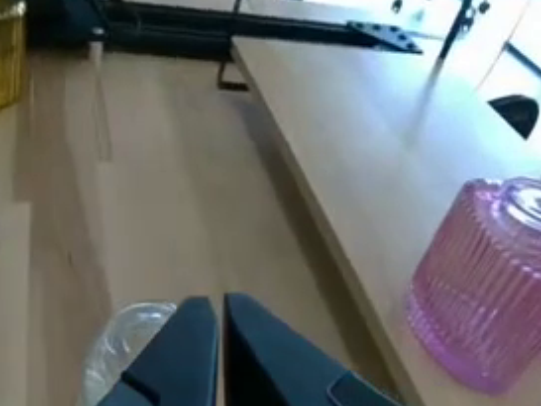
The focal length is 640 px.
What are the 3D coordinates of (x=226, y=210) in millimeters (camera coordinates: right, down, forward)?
(-30, 5, 425)

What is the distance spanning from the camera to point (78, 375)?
0.292m

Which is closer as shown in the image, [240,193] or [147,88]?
[240,193]

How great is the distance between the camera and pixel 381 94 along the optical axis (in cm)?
52.5

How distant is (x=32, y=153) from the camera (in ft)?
1.366

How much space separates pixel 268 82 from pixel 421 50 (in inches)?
9.58

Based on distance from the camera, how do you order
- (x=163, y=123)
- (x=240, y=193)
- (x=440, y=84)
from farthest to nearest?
1. (x=440, y=84)
2. (x=163, y=123)
3. (x=240, y=193)

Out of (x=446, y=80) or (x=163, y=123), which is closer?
(x=163, y=123)

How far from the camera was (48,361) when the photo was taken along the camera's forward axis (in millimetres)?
292

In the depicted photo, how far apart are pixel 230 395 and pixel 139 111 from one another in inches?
16.94

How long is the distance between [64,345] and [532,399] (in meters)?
0.213

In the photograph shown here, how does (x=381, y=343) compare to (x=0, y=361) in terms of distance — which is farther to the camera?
(x=381, y=343)

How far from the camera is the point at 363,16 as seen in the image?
74.6 centimetres

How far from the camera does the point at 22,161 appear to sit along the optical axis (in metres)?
0.408

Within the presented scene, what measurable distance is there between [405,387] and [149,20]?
43.2cm

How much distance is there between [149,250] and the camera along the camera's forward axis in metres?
0.374

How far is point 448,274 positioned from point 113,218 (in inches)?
7.69

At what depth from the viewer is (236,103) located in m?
0.547

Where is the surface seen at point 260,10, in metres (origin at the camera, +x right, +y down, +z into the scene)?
(-0.014, -0.207, 0.704)

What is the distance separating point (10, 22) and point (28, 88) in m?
0.072

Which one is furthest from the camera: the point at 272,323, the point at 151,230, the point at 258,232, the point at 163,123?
the point at 163,123

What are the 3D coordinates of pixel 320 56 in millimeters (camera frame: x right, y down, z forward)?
(38, -123, 558)

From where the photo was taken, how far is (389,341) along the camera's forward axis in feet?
1.012
